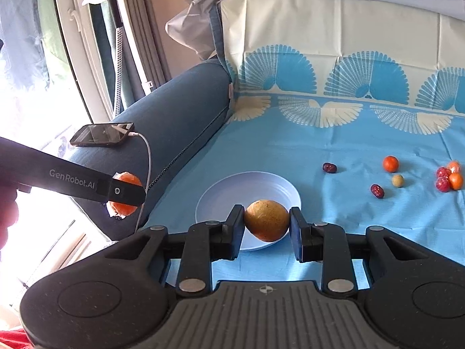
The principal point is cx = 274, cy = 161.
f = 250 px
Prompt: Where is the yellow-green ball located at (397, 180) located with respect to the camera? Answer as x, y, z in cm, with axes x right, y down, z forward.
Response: (26.2, 5.6, 46.0)

